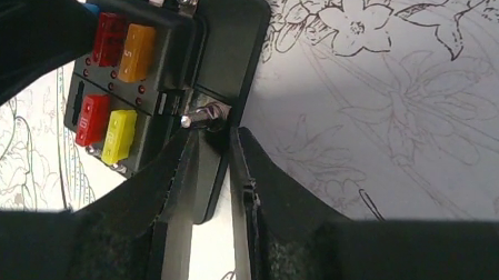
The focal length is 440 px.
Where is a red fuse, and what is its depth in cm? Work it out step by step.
Pixel: (91, 127)
Edges: (88, 145), (98, 94)
Size in the image = √((98 − 88)² + (145 − 94)²) = 52 px
True size ≈ 1.9 cm
Distance = focal length × true size / size in the image = 440 × 1.9 / 52 = 16.1 cm
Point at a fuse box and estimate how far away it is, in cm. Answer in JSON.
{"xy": [178, 41], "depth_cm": 14.6}
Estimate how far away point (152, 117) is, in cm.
15.1
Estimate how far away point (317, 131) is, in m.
0.138
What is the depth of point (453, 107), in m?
0.116
